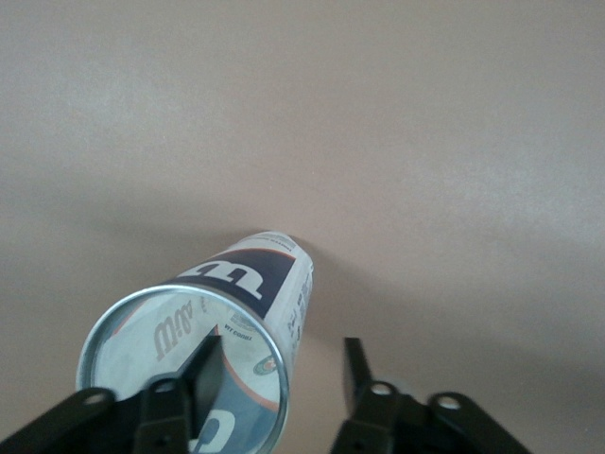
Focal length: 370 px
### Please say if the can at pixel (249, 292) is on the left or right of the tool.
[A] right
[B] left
B

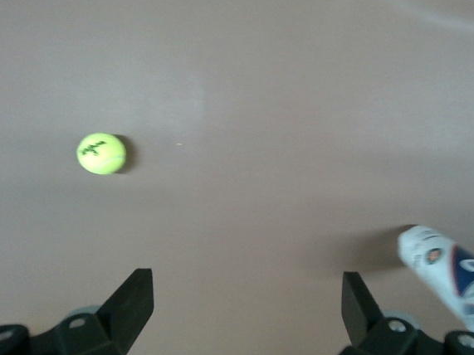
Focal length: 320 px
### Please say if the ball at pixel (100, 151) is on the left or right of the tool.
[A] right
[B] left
B

